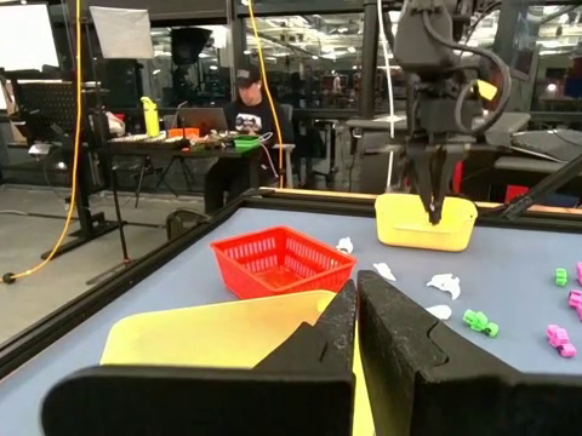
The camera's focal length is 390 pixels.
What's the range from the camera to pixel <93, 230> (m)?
3.02
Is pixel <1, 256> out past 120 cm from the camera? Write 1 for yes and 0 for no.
1
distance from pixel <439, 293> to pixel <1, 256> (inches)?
121
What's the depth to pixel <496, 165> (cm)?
97
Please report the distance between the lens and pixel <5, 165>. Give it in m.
4.33
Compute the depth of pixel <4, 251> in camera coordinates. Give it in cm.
279
